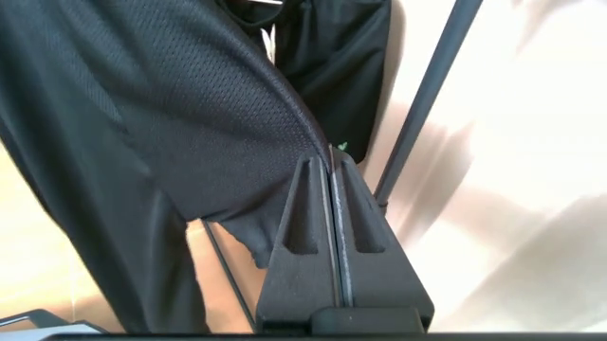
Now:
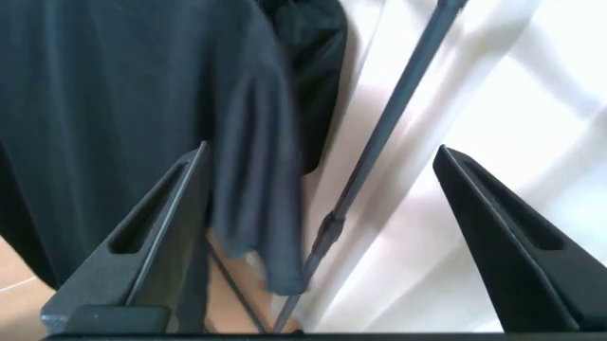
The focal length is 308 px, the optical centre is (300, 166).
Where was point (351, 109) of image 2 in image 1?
[398, 92]
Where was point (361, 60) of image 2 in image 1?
[407, 37]
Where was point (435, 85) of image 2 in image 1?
[494, 54]
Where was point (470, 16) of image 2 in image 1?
out of view
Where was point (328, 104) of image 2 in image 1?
[372, 88]
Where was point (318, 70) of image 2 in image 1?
[359, 51]
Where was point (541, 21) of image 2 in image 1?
out of view
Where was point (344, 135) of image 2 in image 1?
[391, 122]
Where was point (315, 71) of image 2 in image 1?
[356, 52]
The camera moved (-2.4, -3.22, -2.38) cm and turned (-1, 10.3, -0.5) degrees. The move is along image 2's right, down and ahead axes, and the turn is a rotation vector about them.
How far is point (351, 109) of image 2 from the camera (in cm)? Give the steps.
In image 1: (398, 92)
Lens distortion: small
With the camera's turn undone = (398, 92) rotated by (1, -10.3, 0.5) degrees = (341, 90)
Parallax in y = 90 - 109 = -19 px
Pixels from centre = 90 - 166 = -76 px
Depth = (focal length * move down - pixels from centre * move ahead) / parallax = (308 * (-3.22) - (-76) * (-2.38)) / (-19) = (-991.76 - 180.88) / (-19) = -1172.64 / (-19) = 61.7 cm
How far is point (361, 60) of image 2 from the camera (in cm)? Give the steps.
In image 1: (407, 37)
Lens distortion: small
With the camera's turn undone = (407, 37) rotated by (1, -10.3, 0.5) degrees = (350, 37)
Parallax in y = 37 - 60 = -23 px
Pixels from centre = 37 - 166 = -129 px
Depth = (focal length * move down - pixels from centre * move ahead) / parallax = (308 * (-3.22) - (-129) * (-2.38)) / (-23) = (-991.76 - 307.02) / (-23) = -1298.78 / (-23) = 56.5 cm
